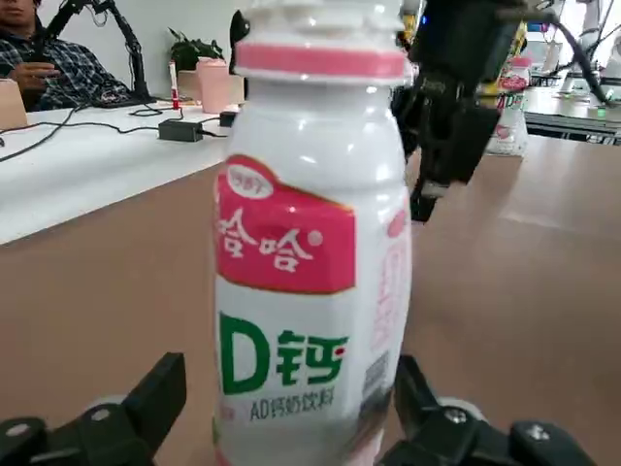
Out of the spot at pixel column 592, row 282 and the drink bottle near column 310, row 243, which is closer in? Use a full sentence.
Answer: Between the spot at pixel column 592, row 282 and the drink bottle near column 310, row 243, the one more in the foreground is the drink bottle near column 310, row 243.
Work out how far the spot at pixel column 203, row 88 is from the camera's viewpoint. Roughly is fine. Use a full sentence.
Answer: Measured from the camera, the spot at pixel column 203, row 88 is 1119 mm away.
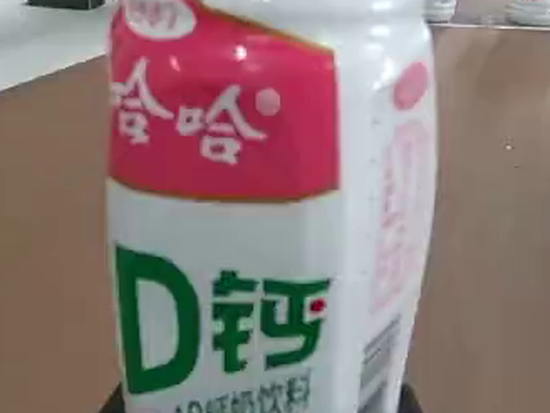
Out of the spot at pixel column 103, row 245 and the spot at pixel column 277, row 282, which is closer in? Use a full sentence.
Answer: Between the spot at pixel column 103, row 245 and the spot at pixel column 277, row 282, the one more in the foreground is the spot at pixel column 277, row 282.
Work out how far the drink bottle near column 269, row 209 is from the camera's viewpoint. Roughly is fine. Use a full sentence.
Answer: Measured from the camera, the drink bottle near column 269, row 209 is 81 mm away.
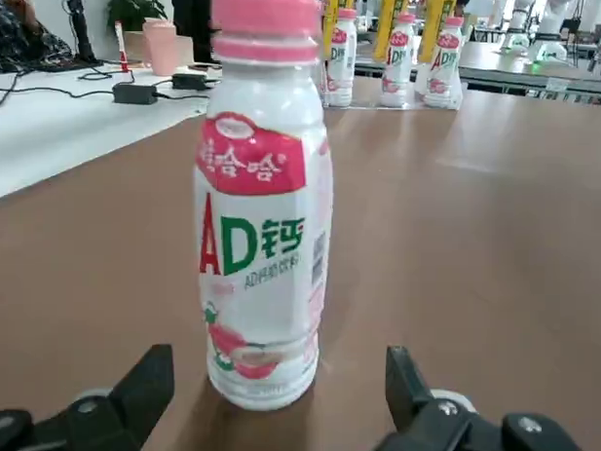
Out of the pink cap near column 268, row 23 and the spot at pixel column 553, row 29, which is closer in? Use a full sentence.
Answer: Between the pink cap near column 268, row 23 and the spot at pixel column 553, row 29, the one more in the foreground is the pink cap near column 268, row 23.
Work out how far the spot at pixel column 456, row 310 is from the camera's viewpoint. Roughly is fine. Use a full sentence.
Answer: Measured from the camera, the spot at pixel column 456, row 310 is 295 mm away.
